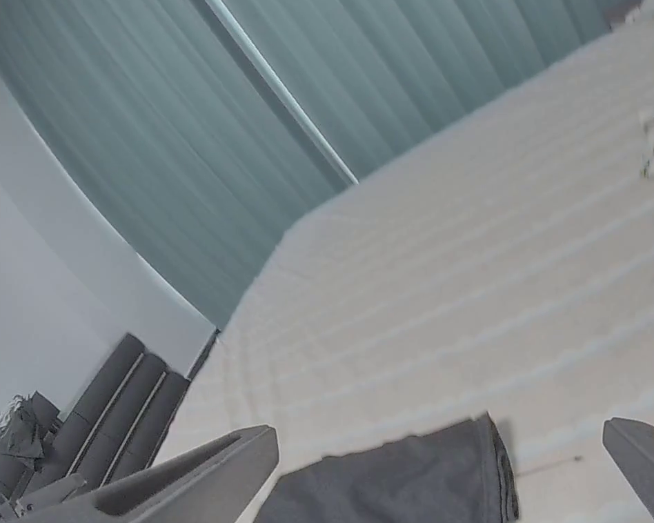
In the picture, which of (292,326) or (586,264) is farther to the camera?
(292,326)

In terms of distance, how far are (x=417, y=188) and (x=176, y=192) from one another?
64.72 inches

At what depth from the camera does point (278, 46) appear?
1.511 m

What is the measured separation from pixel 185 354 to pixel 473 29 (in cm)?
251.7

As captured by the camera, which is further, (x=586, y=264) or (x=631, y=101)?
(x=631, y=101)

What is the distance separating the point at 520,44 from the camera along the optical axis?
3.991 feet

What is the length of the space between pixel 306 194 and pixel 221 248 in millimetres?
708

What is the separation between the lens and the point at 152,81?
69.19 inches

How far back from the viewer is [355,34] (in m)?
1.397

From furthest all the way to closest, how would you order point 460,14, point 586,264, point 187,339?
point 187,339 > point 460,14 > point 586,264

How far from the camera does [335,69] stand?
1.506 metres

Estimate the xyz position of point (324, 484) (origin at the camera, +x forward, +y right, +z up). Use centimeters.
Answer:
(37.2, -1.4, -24.9)

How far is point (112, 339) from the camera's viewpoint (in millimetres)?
2109

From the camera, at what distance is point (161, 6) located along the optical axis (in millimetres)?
1521

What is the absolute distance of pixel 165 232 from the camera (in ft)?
7.521

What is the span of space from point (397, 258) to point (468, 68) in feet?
3.737

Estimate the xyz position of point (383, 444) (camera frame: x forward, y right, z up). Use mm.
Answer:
(367, 54, -202)

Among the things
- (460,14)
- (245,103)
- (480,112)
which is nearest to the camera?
(480,112)

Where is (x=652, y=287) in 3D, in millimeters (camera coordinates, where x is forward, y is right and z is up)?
(258, 318, -29)

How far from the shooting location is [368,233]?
3.052 ft

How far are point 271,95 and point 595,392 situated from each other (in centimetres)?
174.8

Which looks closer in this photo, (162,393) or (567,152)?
(567,152)

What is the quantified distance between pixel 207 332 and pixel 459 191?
2307mm
